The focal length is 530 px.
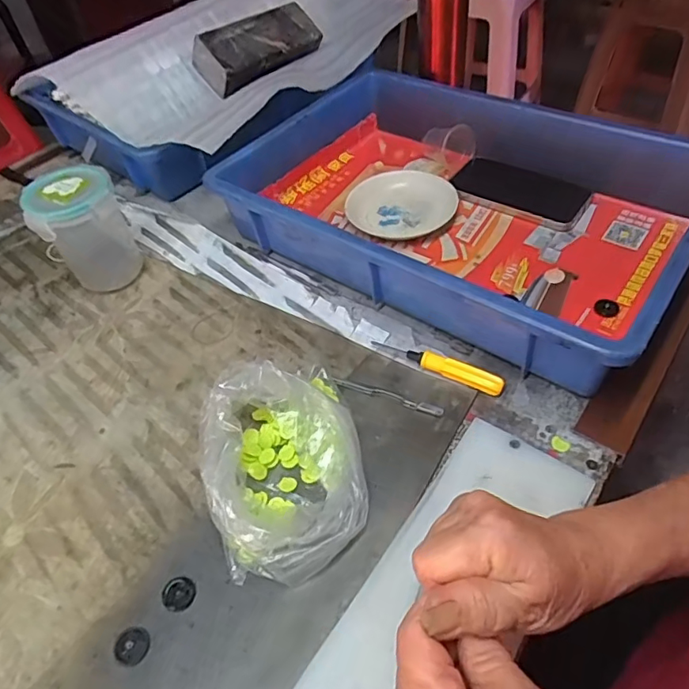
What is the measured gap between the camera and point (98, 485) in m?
0.411

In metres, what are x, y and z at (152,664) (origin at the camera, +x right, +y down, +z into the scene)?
(-0.114, 0.191, 0.325)

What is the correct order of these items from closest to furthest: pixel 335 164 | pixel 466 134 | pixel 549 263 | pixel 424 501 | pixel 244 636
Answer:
1. pixel 244 636
2. pixel 424 501
3. pixel 549 263
4. pixel 466 134
5. pixel 335 164

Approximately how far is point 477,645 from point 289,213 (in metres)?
0.367

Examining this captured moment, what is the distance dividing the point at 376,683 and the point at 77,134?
0.684 m

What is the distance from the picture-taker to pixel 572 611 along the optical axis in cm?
24.9

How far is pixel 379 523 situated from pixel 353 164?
45.4cm

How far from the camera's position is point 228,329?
503 millimetres

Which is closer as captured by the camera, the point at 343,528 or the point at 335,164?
the point at 343,528

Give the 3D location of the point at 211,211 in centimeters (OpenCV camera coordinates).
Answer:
(-15.6, -15.7, 63.6)

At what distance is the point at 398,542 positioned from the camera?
13.85 inches

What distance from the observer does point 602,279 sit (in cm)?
47.9

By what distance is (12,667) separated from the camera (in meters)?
0.335

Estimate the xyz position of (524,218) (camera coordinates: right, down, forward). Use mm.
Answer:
(186, -130, 542)

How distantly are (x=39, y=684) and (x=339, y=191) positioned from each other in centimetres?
52.6

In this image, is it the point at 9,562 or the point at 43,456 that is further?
the point at 43,456

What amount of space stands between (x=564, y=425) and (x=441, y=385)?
0.320 ft

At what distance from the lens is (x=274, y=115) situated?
1.900 ft

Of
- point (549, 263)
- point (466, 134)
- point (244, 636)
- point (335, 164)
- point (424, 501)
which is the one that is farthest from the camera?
point (335, 164)

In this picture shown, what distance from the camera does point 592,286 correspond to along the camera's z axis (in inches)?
18.84

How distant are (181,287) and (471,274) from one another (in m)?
0.289

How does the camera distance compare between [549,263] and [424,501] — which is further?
[549,263]

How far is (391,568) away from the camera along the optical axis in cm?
34.0
